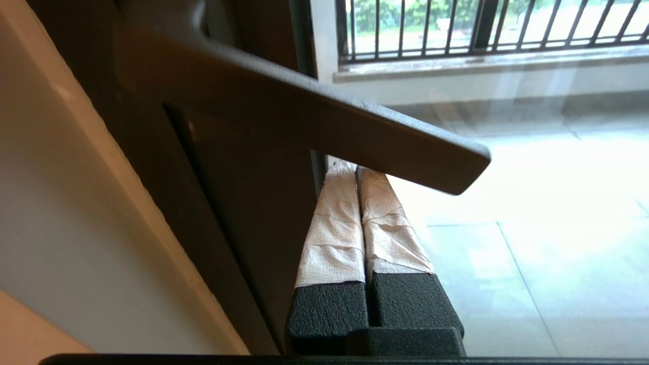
am i right that the point at column 485, row 87 is further from camera than the point at column 615, row 334
yep
How far does the point at column 495, row 228 lie from the point of view of this shot? Measure in feet.
4.3
Given the point at column 458, row 284 and the point at column 475, row 211, return the one closer to the camera.
point at column 458, row 284
Along the viewing direction, how far away is the point at column 527, row 241? Measure in feet.
4.1
